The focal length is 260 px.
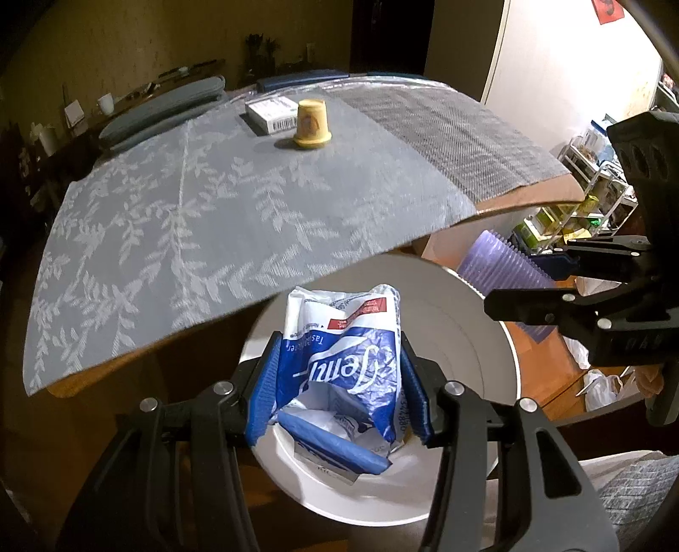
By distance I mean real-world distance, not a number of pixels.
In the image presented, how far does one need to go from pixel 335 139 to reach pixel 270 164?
73mm

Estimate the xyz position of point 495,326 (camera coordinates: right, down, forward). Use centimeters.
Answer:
(17.2, 5.5, 24.2)

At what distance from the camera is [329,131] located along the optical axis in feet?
0.798

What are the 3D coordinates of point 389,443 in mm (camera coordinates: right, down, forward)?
(17, 55, 72)

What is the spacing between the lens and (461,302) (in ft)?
0.896

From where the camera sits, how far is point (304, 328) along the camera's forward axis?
0.336 feet

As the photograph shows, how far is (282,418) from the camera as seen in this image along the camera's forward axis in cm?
7.7

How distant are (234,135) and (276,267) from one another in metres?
0.195

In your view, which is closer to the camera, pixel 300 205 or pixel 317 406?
pixel 317 406

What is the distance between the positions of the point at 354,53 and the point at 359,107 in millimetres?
1623

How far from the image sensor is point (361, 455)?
0.067 metres

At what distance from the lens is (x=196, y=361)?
1.184 ft

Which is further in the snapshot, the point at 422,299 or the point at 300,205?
the point at 422,299

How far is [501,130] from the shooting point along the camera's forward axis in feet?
0.998

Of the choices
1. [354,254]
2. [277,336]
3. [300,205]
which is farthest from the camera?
[300,205]

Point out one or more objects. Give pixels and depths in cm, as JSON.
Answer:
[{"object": "woven mat", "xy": [458, 136], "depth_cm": 26.2}, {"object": "yellow paper cup", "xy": [312, 125], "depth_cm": 20.2}, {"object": "grey leaf-pattern mat", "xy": [170, 221], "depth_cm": 16.8}, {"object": "open white bin", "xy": [488, 340], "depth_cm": 25.2}, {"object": "white box", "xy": [272, 111], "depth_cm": 23.9}]

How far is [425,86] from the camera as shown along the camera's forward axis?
391mm

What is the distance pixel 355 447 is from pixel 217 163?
0.243m
